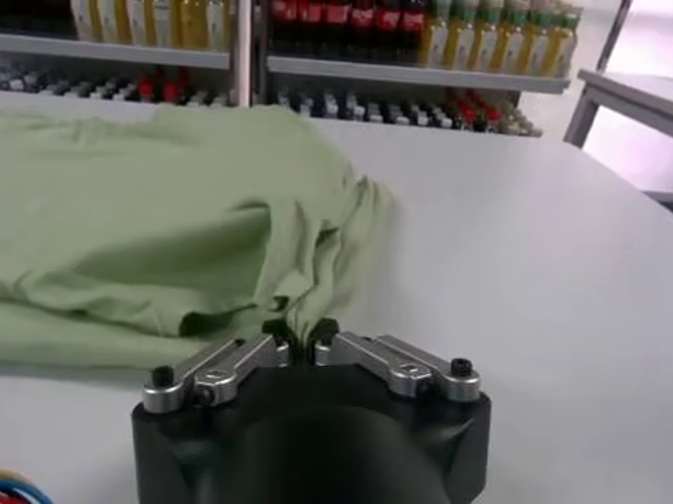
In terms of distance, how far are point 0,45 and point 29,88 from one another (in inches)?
5.09

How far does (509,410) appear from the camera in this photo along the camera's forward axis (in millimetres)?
222

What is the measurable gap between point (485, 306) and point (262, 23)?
1.177 metres

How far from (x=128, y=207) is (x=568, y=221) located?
36.6cm

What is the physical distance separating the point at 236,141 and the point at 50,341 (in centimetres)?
28.5

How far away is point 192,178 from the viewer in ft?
1.273

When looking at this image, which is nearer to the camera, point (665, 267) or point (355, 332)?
point (355, 332)

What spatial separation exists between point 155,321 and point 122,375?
0.033 metres

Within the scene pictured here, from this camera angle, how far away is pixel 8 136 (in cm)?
42.5

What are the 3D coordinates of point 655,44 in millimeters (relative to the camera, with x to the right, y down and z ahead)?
(1314, -855, 1940)

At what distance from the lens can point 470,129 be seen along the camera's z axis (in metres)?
1.428

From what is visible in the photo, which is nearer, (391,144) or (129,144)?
(129,144)

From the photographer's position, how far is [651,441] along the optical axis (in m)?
0.216

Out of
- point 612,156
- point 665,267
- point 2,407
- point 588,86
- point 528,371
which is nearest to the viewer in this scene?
point 2,407

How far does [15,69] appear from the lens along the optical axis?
4.682ft

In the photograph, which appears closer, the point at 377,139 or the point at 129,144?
the point at 129,144

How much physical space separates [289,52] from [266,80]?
0.328 ft

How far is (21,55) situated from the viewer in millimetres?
1456

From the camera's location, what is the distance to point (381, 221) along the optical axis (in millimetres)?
363

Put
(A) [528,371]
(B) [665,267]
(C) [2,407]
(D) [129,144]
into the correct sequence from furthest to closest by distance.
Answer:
1. (D) [129,144]
2. (B) [665,267]
3. (A) [528,371]
4. (C) [2,407]

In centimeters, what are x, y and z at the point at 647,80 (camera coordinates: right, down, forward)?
(76.8, -42.5, 116.1)

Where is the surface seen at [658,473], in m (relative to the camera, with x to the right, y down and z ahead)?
(0.140, 0.096, 0.202)

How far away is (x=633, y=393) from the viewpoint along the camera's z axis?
241mm
